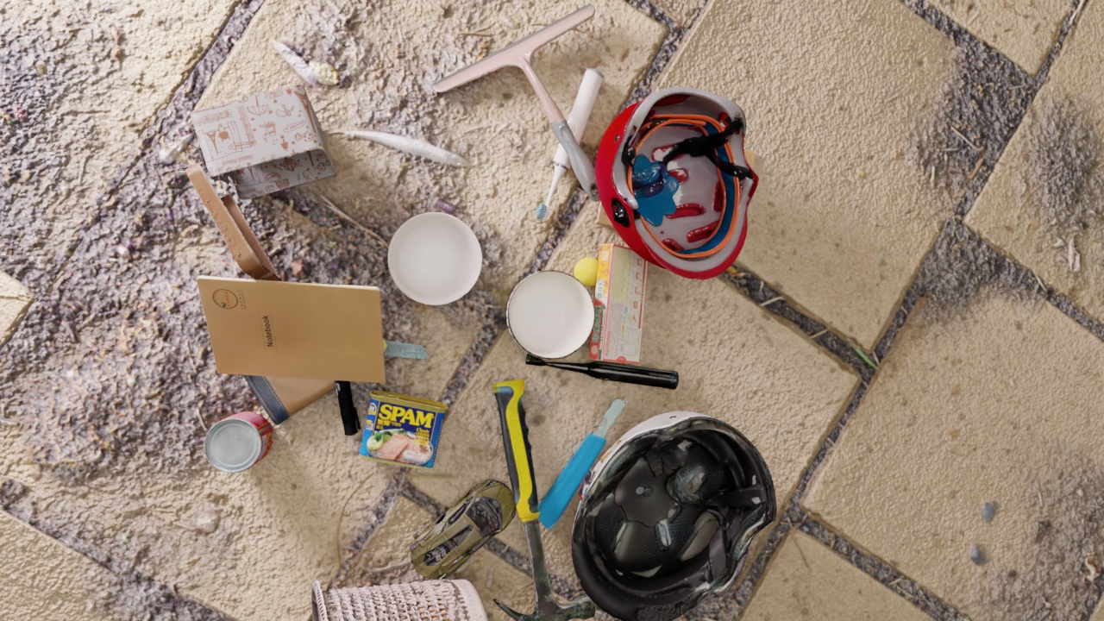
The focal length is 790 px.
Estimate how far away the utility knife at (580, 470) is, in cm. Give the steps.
Edge pixels: (623, 400), (541, 523)
Actual size across the view ≈ 20.2 cm
Apparent size = √((623 − 541)² + (523 − 400)²) = 148 px
Distance from the camera = focal length × actual size / apparent size = 790 × 20.2 / 148 = 107.8 cm
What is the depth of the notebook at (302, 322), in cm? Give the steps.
Edge pixels: (206, 325), (382, 336)
Actual size across the view ≈ 21.2 cm
Apparent size = √((382 − 206)² + (336 − 325)²) = 176 px
Distance from the camera = focal length × actual size / apparent size = 790 × 21.2 / 176 = 95.2 cm
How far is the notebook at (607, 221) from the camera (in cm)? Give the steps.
Edge pixels: (595, 219), (756, 159)
Actual size across the view ≈ 24.1 cm
Apparent size = √((756 − 595)² + (219 − 159)²) = 172 px
Distance from the camera = focal length × actual size / apparent size = 790 × 24.1 / 172 = 110.7 cm
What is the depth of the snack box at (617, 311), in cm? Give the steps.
Edge pixels: (623, 246), (614, 362)
Actual size across the view ≈ 15.7 cm
Apparent size = √((623 − 614)² + (362 − 246)²) = 116 px
Distance from the camera = focal length × actual size / apparent size = 790 × 15.7 / 116 = 106.9 cm
